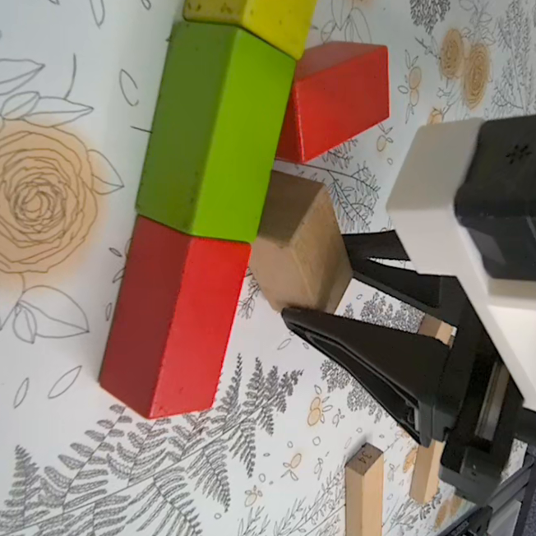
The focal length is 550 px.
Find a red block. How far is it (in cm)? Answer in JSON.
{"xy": [176, 308], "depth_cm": 17.4}
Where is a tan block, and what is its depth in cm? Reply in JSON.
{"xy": [302, 274], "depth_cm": 21.0}
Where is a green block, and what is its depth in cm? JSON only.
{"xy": [225, 72], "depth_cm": 16.7}
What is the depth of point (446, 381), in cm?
19.1
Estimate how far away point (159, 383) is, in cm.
17.6
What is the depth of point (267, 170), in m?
0.190
